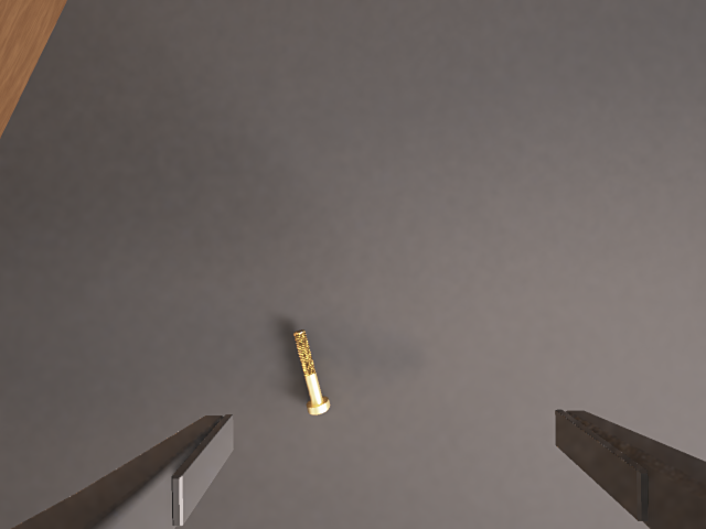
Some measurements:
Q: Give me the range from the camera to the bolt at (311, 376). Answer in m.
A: 0.175
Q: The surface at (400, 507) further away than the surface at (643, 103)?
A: Yes.
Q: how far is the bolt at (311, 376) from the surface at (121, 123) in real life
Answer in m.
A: 0.154
